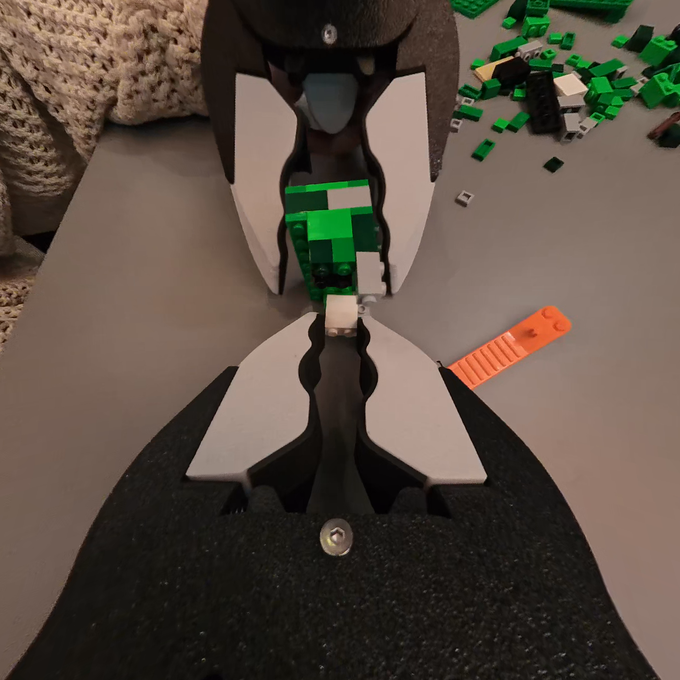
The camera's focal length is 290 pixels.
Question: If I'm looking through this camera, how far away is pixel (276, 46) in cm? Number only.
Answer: 11.1

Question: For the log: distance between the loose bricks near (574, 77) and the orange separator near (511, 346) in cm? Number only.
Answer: 21.0

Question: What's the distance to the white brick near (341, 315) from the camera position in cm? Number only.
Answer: 13.9

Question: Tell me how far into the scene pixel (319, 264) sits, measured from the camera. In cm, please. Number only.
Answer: 9.9

